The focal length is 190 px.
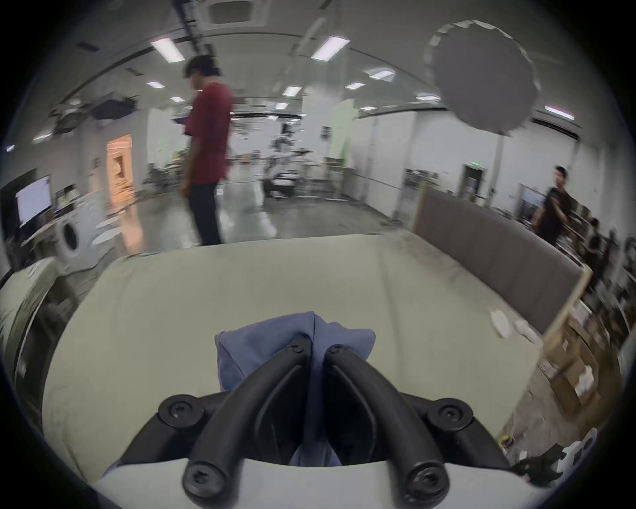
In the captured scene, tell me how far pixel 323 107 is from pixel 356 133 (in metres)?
2.558

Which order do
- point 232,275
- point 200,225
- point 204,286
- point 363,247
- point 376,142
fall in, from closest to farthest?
point 204,286
point 232,275
point 363,247
point 200,225
point 376,142

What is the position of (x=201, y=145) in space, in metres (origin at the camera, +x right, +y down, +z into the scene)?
(-0.691, -0.650, 0.856)

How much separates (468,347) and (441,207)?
33.69 inches

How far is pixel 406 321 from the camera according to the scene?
0.542m

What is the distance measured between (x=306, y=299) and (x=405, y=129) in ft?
9.316

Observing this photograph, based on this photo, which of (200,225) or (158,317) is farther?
(200,225)

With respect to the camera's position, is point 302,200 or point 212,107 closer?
point 212,107

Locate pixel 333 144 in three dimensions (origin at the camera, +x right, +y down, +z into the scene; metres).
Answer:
(0.355, -2.491, 3.760)

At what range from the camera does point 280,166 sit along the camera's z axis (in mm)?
3575

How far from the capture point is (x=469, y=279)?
0.755 m

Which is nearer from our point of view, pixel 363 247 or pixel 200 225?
pixel 363 247

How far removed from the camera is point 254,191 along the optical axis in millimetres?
4423

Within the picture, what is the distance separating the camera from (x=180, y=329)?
1.405ft

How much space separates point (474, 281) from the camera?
2.431 feet

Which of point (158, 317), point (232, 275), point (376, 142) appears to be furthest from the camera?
point (376, 142)

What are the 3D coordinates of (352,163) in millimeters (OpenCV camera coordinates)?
(677, -1806, 3399)

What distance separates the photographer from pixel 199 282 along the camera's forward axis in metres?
0.622

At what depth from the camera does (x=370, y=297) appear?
637mm

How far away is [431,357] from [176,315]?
77.5cm

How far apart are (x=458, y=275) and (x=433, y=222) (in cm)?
41.3

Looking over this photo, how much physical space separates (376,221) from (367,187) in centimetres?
87.4

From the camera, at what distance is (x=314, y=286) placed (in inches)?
26.66
